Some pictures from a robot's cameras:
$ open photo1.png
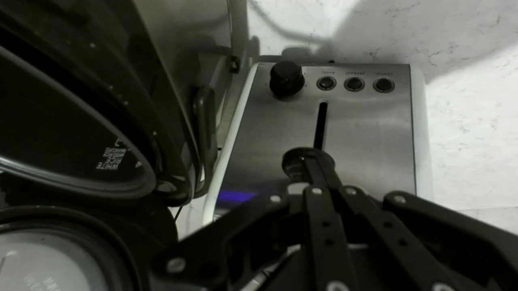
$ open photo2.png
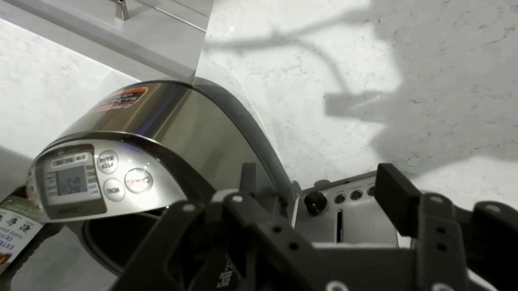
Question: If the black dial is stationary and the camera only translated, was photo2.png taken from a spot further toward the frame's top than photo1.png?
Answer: yes

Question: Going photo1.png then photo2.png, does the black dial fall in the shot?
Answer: yes

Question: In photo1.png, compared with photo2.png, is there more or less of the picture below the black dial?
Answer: more

